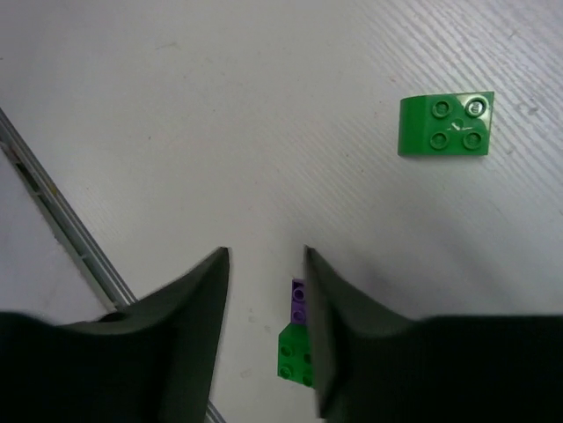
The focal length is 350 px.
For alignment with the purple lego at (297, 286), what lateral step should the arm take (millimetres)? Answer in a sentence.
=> I need to move sideways to line up with the purple lego at (297, 286), and the move is 17 millimetres to the right.
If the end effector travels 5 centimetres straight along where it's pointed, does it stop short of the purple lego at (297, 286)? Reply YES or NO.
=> NO.
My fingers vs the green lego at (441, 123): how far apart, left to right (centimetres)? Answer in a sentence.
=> The left/right gap between the gripper fingers and the green lego at (441, 123) measures 9.1 centimetres to the right.
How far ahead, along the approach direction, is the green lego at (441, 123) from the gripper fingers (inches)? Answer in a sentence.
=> The axial distance from the jaws to the green lego at (441, 123) is 2.9 inches.
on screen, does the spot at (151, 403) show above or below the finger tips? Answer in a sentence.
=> The spot at (151, 403) appears below the finger tips in the photo.
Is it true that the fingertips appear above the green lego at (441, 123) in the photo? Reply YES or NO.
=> NO.
